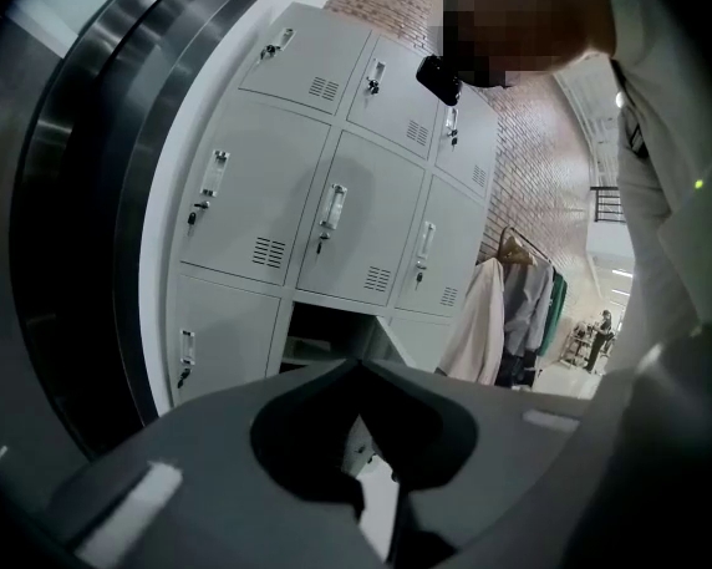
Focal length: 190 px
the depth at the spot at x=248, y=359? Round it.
42 cm
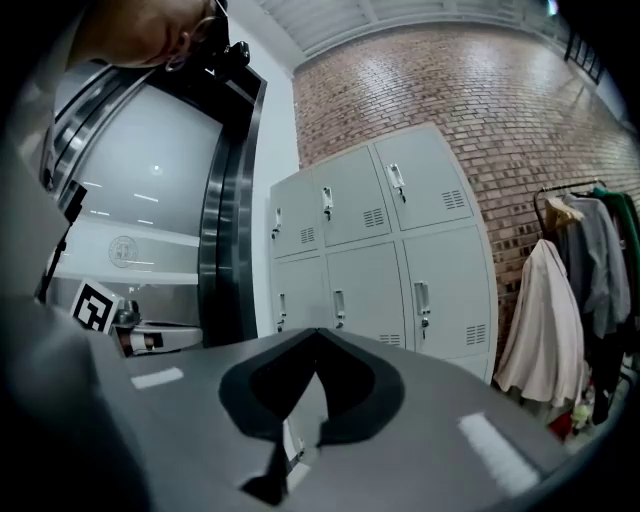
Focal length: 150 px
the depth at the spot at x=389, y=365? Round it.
6 cm
